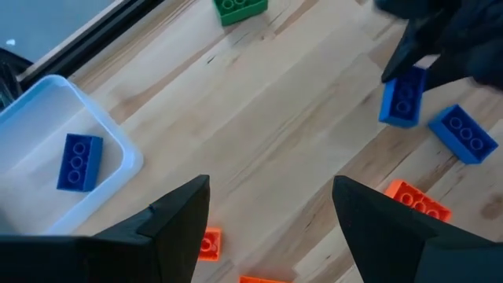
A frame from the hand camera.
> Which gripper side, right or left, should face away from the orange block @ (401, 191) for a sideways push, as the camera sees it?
left
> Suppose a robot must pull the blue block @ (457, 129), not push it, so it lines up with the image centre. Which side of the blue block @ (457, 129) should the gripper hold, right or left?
left
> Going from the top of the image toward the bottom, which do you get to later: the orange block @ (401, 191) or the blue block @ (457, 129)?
the orange block
